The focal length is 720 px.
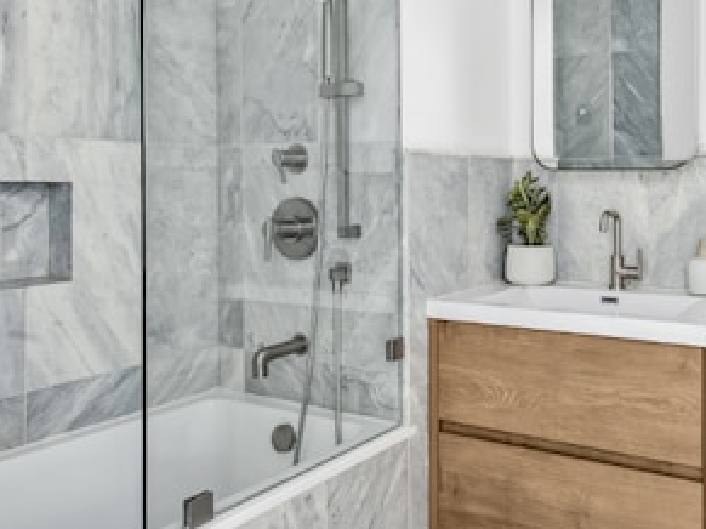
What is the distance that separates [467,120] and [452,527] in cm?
113

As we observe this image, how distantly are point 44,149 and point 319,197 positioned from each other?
75 cm

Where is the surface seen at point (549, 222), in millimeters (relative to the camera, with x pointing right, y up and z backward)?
(635, 136, -2252)

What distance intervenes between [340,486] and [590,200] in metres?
1.12

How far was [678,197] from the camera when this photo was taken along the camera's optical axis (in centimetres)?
198

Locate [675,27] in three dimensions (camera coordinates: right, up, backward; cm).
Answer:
(94, 69, -194)

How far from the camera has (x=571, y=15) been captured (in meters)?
2.16

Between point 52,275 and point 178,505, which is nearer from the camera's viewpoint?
point 178,505

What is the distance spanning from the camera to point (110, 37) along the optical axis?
212 cm

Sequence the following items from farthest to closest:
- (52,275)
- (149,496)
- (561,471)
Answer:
(52,275)
(561,471)
(149,496)

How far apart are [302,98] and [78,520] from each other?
3.73 feet

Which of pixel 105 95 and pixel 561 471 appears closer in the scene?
pixel 561 471

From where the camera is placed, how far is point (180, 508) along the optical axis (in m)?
1.46

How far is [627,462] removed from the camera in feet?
5.36

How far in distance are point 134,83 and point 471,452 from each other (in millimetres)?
1387

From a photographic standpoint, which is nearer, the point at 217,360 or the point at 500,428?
the point at 217,360

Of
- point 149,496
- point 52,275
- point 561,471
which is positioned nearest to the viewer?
point 149,496

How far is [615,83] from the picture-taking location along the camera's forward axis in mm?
2075

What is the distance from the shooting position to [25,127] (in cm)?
200

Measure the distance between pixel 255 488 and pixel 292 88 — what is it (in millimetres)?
861

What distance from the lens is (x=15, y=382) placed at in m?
2.01

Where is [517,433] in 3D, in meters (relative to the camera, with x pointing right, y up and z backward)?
(0.42, -0.42, -1.82)

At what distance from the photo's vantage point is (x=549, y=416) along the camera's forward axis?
1.75 meters
